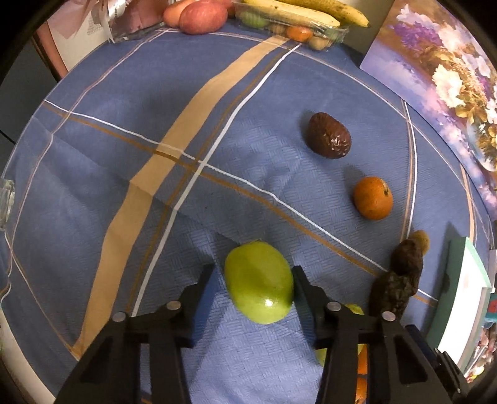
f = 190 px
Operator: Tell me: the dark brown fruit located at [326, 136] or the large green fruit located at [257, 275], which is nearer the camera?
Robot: large green fruit
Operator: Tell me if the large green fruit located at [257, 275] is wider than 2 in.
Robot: no
